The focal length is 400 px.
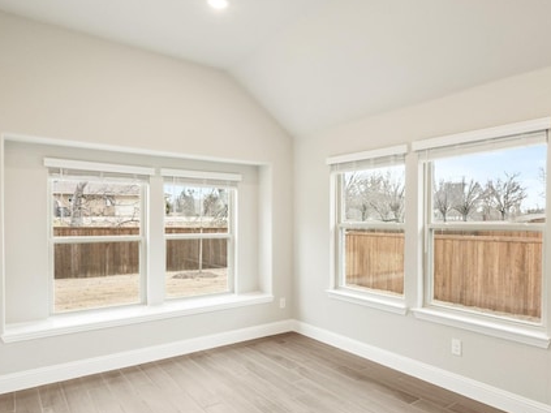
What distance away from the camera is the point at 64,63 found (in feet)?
12.1

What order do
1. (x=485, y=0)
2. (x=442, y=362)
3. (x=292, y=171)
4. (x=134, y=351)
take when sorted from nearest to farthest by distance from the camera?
(x=485, y=0)
(x=442, y=362)
(x=134, y=351)
(x=292, y=171)

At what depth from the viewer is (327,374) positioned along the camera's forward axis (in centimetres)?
351

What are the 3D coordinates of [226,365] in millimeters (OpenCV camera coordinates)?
(-452, 1506, 3825)

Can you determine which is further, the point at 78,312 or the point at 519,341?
the point at 78,312

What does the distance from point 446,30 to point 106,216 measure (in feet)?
11.5

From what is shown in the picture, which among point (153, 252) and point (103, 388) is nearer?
point (103, 388)

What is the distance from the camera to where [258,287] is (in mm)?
5087

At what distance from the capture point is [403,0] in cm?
273

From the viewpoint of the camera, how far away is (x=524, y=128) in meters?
2.62

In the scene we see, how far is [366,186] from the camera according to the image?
13.6 feet

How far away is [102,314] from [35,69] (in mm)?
2245

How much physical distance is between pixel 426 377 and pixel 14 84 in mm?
4133

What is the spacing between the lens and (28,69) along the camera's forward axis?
3.54 metres

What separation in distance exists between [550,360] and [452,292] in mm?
906

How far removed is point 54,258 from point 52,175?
0.77 metres

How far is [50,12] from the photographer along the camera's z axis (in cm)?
344

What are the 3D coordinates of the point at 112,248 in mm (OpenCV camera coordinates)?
(-1623, 429, 4264)

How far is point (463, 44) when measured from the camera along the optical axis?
2749mm

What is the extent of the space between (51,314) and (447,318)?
11.6 feet

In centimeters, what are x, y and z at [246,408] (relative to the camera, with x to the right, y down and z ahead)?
(-20, 149, 296)

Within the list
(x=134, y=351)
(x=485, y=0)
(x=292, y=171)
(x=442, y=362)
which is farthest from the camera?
(x=292, y=171)

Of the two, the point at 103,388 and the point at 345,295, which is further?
the point at 345,295
